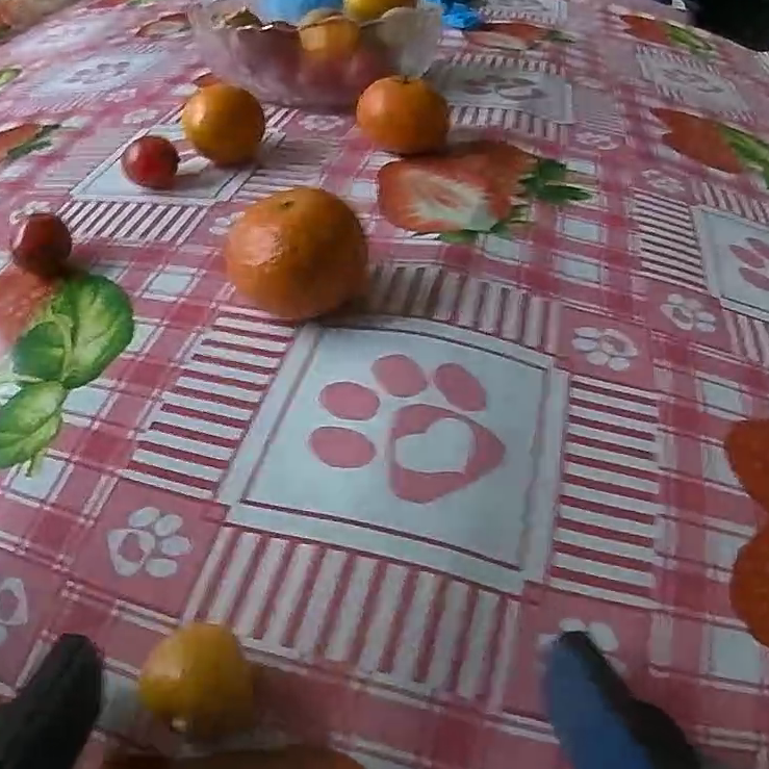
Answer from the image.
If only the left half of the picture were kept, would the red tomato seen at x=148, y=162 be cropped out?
no
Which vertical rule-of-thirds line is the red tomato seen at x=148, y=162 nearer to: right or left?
left
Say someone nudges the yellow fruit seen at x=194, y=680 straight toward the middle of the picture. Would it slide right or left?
right
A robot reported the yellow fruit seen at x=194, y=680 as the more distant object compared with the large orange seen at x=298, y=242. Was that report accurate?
no
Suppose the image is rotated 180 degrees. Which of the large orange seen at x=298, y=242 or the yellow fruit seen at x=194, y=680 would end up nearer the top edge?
the yellow fruit
